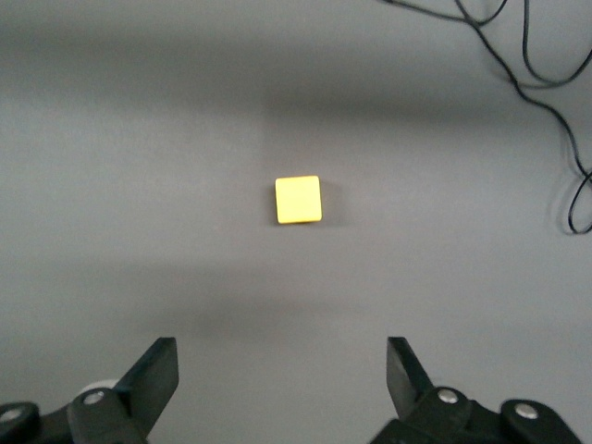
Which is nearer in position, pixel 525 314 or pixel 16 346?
pixel 525 314

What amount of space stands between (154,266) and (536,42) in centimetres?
55.1

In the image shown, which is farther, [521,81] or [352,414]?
[352,414]

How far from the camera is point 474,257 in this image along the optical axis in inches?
17.74

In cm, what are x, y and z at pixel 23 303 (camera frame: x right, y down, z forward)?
(-37.4, 11.0, 48.2)

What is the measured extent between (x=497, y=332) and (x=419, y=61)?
1.168 feet

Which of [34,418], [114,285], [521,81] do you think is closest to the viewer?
[34,418]

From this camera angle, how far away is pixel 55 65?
1.489 feet

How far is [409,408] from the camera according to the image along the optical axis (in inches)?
4.58

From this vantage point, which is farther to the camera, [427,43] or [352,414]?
[352,414]

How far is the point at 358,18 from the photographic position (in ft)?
1.422

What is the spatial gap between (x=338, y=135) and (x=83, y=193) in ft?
1.112

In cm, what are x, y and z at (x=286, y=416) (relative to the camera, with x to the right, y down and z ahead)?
(-1.6, 26.0, 47.9)

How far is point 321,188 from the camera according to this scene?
1.483 ft

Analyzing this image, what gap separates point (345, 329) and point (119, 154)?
1.213 feet

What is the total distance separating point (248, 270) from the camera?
0.465 m

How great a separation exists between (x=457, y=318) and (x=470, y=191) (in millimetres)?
163

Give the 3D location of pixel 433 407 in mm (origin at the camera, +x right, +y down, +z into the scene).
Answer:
(38, 52, 100)

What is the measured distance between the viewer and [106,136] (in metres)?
0.458

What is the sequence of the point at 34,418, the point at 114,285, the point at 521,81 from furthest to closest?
the point at 114,285 → the point at 521,81 → the point at 34,418

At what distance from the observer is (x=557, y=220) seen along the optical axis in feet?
1.451

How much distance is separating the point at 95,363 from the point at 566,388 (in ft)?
2.051

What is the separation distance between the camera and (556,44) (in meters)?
0.426
